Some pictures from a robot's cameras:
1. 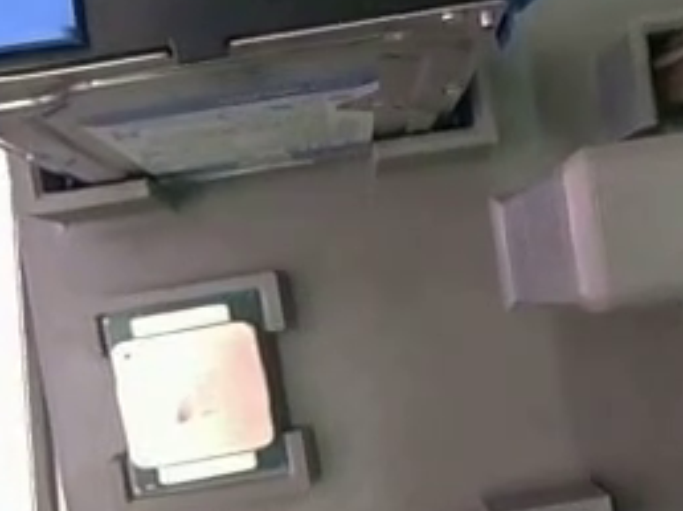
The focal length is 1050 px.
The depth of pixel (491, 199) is 31.6cm.
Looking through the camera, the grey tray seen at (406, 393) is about 31.4cm away.
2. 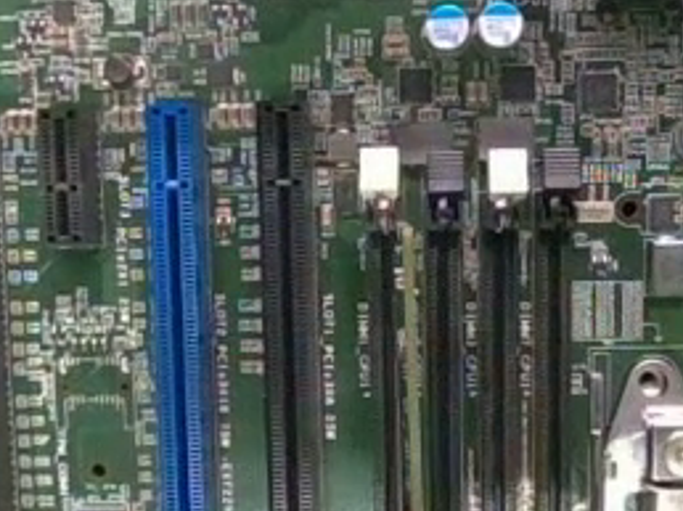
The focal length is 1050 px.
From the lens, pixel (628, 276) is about 19.3cm away.
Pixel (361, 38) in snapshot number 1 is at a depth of 17.7cm.
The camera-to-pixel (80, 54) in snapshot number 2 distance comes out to 20.2cm.
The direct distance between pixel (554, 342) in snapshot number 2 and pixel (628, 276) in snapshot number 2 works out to 1.9cm.
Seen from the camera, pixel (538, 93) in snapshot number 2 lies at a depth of 19.4cm.
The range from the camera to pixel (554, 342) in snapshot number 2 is 19.4cm.
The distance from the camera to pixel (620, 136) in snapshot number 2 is 19.3cm.
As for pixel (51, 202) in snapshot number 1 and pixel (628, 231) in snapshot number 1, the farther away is pixel (51, 202) in snapshot number 1.
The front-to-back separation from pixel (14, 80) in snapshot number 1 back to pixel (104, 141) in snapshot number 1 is 5.7cm.
